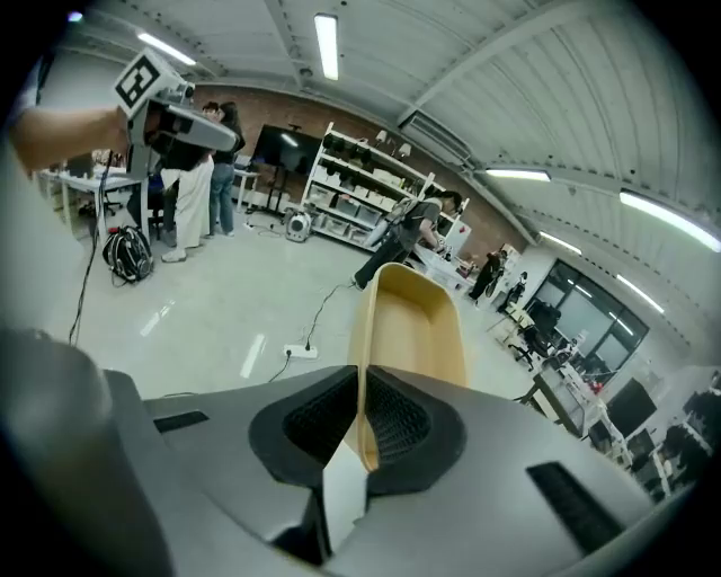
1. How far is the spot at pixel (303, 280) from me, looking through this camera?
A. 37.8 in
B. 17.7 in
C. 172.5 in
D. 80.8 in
D. 80.8 in
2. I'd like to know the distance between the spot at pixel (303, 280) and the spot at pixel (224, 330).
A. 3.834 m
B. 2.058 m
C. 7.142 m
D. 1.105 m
D. 1.105 m
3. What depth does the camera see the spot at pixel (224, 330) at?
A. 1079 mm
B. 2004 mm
A. 1079 mm
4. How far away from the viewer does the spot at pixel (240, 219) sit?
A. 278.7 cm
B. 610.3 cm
A. 278.7 cm
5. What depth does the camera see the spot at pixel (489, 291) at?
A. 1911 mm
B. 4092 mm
B. 4092 mm
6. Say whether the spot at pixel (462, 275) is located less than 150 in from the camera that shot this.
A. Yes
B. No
A. Yes
